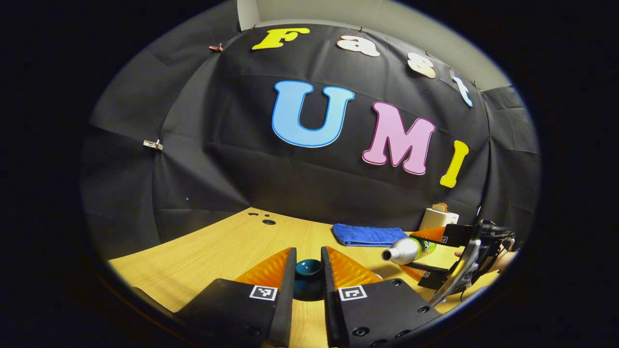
Q: How far from the dark blue teacup lid @ x=308, y=276 is the wooden table @ x=227, y=251 in cm? Digits only.
A: 29
Q: Give me the depth of point x=415, y=251. I need it in cm. Digits only.
A: 21
Q: Can you tell how far the folded blue towel @ x=370, y=235 is from the camera in cm? Digits only.
A: 56
Q: Tell me the distance between the camera and the wooden table @ x=227, y=251. I need it in cm. Digits only.
A: 29
Q: Between the white toaster-like box @ x=437, y=218 and the dark blue teacup lid @ x=308, y=276, which is nearer the lens?
A: dark blue teacup lid
Q: How much distance lies between the white toaster-like box @ x=437, y=218 and point x=415, y=251, point to point in cm? Digits only.
A: 63
Q: Point x=296, y=184 — depth in cm? Digits only.
A: 69
